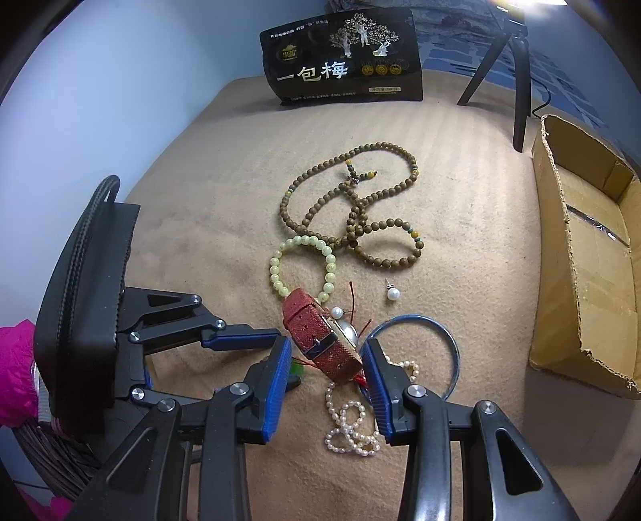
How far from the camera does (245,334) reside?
16.6cm

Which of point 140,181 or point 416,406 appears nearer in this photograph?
point 416,406

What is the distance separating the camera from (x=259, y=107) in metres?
0.378

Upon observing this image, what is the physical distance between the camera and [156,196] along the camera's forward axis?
13.59 inches

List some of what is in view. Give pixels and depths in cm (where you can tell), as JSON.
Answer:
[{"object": "white pearl strand", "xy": [352, 421]}, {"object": "single pearl earring", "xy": [394, 293], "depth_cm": 16.9}, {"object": "red woven watch strap", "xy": [318, 340], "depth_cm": 11.9}, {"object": "open cardboard box", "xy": [589, 248]}, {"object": "blue ring bangle", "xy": [433, 340]}, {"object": "black printed pouch", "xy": [345, 60]}]

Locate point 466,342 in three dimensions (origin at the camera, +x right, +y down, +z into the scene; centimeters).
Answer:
(9.9, 4.4, 14.5)

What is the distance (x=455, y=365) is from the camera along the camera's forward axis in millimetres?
141

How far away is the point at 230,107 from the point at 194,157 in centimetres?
17.4

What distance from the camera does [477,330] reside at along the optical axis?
14.5cm

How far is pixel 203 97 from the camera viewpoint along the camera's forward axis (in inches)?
17.91

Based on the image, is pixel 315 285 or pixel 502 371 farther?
pixel 315 285

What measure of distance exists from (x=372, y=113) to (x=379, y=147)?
9.1 cm

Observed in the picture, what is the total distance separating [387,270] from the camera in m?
0.182

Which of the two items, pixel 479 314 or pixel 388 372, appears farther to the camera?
pixel 479 314

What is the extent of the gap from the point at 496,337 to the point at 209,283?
0.252m

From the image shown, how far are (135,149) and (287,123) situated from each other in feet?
1.235

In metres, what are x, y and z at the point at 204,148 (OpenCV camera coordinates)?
(-0.211, -0.233, 0.361)

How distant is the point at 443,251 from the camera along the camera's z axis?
17.5cm
